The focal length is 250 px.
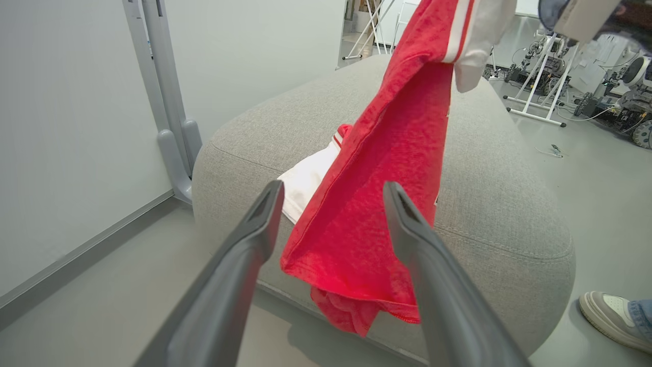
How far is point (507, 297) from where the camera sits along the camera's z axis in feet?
0.878

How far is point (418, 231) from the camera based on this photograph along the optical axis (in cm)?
8.7

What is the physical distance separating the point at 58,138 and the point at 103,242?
307mm

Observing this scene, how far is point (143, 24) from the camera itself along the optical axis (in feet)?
1.566

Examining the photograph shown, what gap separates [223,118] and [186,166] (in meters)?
0.191

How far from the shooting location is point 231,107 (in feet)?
2.519

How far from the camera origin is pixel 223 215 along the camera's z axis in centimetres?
39.1

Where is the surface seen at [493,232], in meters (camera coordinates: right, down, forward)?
(0.192, 0.046, 0.277)

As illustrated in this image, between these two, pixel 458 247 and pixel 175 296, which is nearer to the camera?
pixel 458 247

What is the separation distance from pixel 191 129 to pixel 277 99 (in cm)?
31.1

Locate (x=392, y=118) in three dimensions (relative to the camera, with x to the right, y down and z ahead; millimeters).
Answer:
(58, -64, 214)

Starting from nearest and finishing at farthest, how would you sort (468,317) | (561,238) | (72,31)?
(468,317)
(561,238)
(72,31)

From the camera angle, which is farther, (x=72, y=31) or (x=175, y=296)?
(x=175, y=296)

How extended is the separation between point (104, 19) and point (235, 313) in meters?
0.620

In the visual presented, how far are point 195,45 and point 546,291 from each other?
81.2 cm

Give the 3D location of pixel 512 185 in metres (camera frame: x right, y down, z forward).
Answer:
(0.245, -0.009, 0.319)

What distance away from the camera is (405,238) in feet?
0.297

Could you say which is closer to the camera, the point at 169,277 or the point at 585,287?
the point at 169,277

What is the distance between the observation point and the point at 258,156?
36.1cm

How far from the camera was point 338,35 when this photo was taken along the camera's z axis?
122.7cm

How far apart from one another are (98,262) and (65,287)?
3.08 inches

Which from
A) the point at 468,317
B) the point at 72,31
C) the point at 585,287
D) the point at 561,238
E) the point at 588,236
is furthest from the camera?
the point at 588,236

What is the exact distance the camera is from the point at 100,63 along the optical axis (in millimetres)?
433
